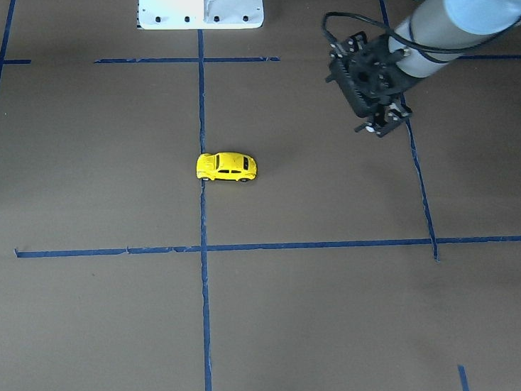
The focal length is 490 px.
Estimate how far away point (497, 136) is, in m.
0.95
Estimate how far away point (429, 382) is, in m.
0.76
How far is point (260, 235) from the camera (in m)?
0.85
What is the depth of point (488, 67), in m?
1.02
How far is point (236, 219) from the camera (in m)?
0.86
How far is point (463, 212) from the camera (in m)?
0.88
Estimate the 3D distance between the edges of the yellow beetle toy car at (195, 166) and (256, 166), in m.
0.11
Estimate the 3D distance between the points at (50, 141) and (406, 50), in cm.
64.2
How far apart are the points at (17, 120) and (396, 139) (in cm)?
71.9
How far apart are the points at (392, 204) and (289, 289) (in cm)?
24.9
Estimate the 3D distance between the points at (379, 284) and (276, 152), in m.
0.30
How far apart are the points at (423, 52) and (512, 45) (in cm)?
63.7
